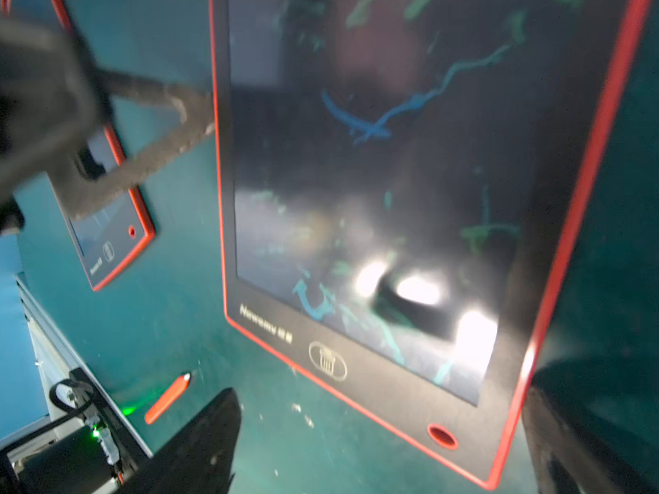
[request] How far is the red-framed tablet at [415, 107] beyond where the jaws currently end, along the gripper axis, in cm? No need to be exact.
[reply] 4 centimetres.
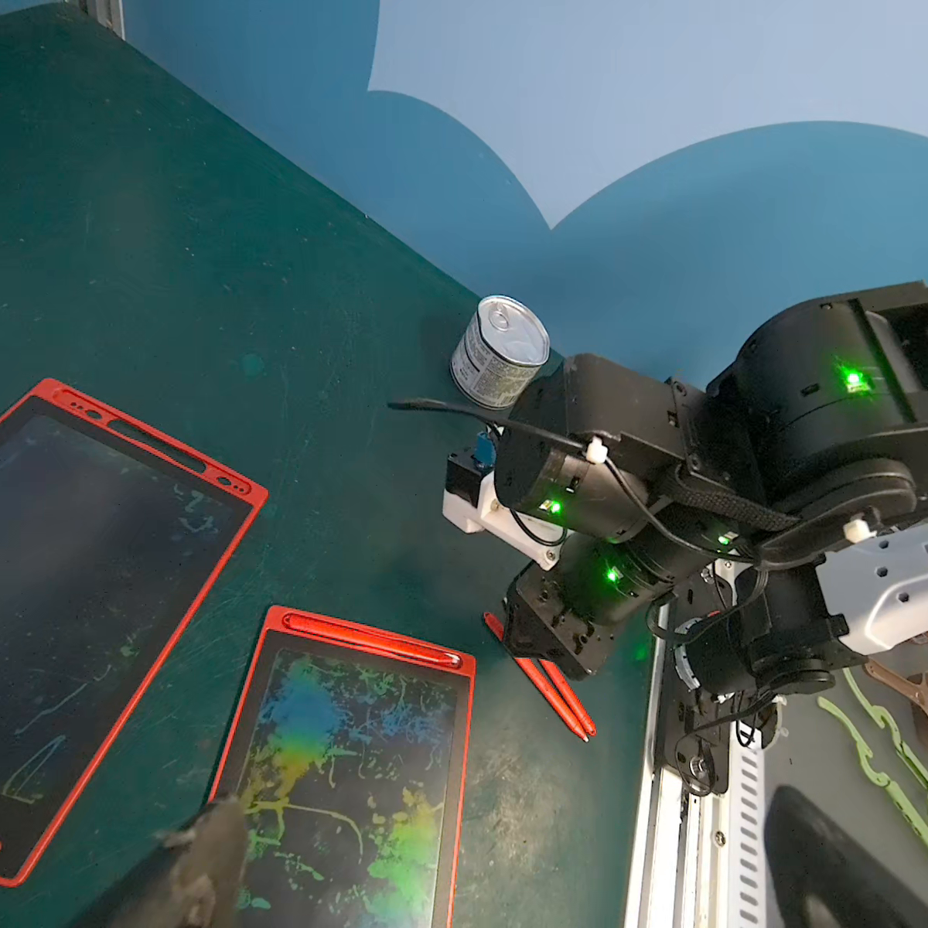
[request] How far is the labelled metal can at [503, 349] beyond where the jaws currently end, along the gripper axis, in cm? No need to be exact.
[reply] 38 centimetres.
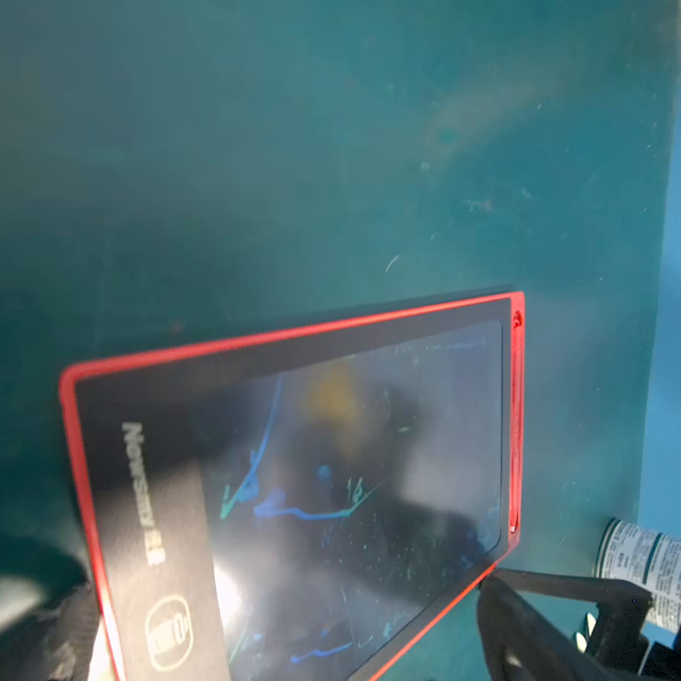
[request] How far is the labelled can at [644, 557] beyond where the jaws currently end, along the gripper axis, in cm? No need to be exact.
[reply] 15 centimetres.
